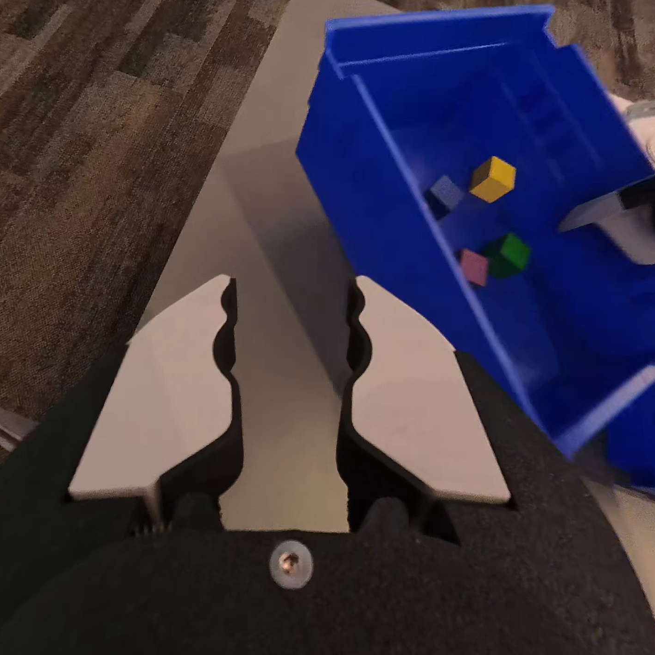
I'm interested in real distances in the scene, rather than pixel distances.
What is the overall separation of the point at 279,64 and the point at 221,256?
263mm

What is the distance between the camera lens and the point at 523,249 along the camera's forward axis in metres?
0.324

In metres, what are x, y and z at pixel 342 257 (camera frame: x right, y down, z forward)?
(0.013, -0.073, 0.376)

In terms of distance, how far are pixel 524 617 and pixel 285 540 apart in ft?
0.100

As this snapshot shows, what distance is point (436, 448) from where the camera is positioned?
0.073 metres

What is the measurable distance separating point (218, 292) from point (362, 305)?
4.4 centimetres

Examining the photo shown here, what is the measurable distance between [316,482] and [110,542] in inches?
10.95

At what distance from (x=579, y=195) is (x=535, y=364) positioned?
142 mm

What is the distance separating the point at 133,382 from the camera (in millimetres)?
79

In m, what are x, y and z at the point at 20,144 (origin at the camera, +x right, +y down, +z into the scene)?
(-0.938, -0.560, 1.019)

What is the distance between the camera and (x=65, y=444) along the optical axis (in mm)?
66

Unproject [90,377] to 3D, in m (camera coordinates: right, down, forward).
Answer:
(-0.053, 0.011, 0.079)

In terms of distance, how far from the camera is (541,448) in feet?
0.247

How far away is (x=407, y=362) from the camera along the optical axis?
9.2 centimetres

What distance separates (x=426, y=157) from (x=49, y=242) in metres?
1.083

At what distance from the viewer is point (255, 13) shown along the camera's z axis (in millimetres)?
1406

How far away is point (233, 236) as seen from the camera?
0.351 metres

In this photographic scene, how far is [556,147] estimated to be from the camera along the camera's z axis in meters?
0.313
